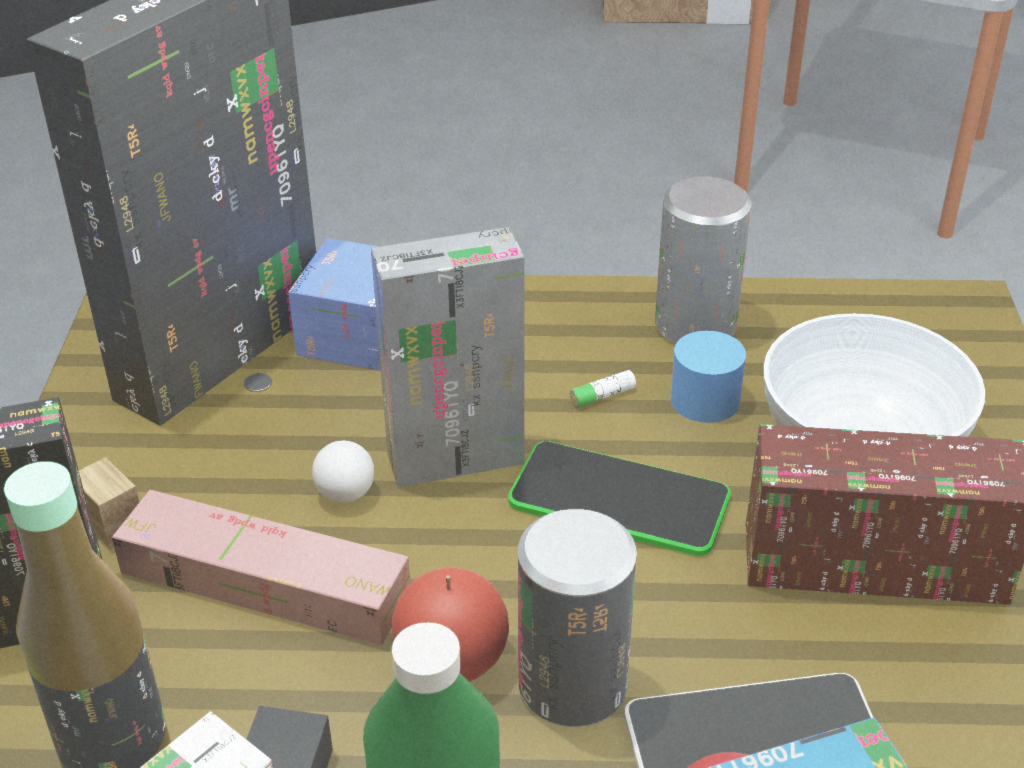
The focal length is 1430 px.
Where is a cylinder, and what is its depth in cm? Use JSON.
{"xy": [707, 376], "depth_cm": 103.2}
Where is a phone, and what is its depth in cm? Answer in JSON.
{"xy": [623, 496], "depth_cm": 98.7}
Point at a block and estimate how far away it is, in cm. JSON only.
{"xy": [108, 498], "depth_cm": 94.0}
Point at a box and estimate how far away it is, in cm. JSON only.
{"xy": [179, 185], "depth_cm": 98.2}
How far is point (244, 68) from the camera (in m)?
0.993
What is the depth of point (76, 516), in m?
0.688
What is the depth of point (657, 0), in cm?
322.6
